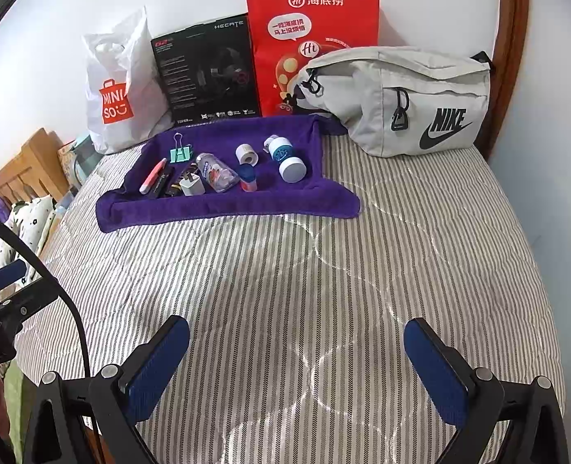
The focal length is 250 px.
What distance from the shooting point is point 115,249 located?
0.33m

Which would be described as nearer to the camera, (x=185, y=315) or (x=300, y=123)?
(x=185, y=315)

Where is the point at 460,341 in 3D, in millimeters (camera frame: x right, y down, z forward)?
(185, 114, 201)

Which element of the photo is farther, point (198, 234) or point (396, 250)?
point (198, 234)

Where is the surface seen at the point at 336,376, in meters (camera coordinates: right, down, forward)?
(0.046, 0.133, 0.202)

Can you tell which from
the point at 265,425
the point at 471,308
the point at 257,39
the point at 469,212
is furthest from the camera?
the point at 257,39

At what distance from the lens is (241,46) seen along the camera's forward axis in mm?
380

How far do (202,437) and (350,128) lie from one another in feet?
1.55

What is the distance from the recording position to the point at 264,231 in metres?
0.32

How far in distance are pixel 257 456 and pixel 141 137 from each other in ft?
2.06

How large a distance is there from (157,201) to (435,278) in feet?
1.23

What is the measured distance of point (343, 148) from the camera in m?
0.41

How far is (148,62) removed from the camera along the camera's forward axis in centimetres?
38.2

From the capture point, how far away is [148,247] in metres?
0.32

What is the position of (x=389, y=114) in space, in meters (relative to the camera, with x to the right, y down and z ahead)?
(0.151, -0.176, 0.323)

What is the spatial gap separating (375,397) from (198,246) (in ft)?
0.88

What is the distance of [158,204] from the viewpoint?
321 mm

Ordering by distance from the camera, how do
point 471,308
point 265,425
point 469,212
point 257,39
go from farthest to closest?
point 257,39 > point 469,212 > point 471,308 > point 265,425

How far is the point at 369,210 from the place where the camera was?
12.63 inches

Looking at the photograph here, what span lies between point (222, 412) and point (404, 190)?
36.3cm

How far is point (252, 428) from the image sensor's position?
0.582 ft

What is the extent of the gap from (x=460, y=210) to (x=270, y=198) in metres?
0.28

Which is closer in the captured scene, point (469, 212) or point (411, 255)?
point (411, 255)
